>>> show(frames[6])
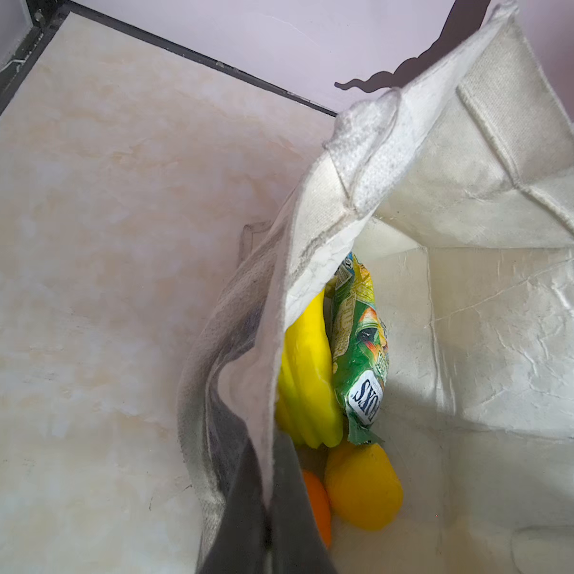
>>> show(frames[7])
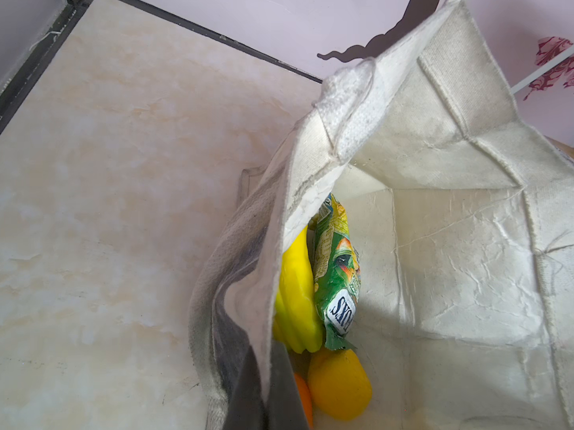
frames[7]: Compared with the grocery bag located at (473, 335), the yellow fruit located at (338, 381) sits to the left in the photo.
